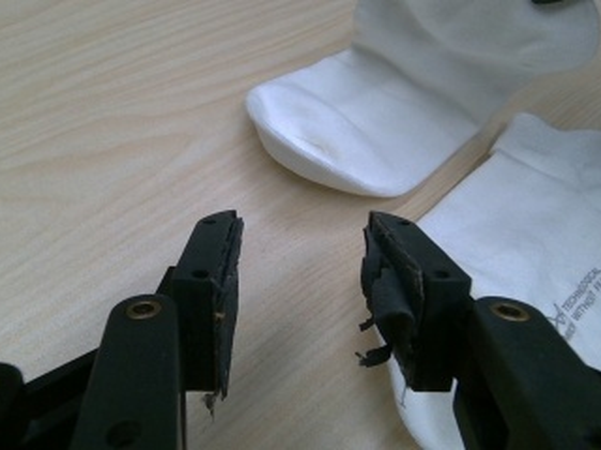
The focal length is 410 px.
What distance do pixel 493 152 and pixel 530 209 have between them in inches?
1.24

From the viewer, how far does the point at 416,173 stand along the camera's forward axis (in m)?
0.18

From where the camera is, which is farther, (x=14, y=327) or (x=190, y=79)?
(x=190, y=79)

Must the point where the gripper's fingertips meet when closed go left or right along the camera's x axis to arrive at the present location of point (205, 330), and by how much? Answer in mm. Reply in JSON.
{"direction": "left", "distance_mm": 17}

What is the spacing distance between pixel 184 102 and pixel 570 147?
18.7cm

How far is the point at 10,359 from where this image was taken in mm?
111

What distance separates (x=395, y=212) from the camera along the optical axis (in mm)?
169

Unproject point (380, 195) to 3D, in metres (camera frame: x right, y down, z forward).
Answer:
(0.031, -0.012, 0.165)

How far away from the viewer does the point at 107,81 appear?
0.18 meters

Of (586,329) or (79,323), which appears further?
(586,329)

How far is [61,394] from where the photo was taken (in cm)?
6.0

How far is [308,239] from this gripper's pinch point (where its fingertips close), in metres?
0.04

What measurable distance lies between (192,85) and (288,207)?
7.9 centimetres

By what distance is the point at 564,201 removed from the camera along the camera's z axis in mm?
191

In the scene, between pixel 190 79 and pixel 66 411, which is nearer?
pixel 66 411

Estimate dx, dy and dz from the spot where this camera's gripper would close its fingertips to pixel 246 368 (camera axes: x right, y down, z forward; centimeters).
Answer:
(-1.7, 3.7, 1.0)

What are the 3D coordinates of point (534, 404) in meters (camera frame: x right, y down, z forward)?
(0.028, 0.022, 0.051)

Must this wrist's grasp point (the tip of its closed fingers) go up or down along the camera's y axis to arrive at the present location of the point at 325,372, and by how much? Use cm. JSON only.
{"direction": "down", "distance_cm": 3.9}

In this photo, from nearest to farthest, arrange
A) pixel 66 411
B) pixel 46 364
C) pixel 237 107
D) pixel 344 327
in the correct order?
1. pixel 66 411
2. pixel 46 364
3. pixel 344 327
4. pixel 237 107

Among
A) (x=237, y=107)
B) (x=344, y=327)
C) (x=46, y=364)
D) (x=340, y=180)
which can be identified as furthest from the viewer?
(x=237, y=107)

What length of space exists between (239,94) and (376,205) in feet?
0.27

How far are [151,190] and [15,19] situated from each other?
12.6 cm

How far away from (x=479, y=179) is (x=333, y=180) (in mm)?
67

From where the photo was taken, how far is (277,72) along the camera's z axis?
8.00 inches

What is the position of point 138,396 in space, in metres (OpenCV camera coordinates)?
(-0.021, 0.022, 0.050)

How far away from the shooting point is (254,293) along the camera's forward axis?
0.453ft

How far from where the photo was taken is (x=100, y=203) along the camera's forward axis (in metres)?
0.14
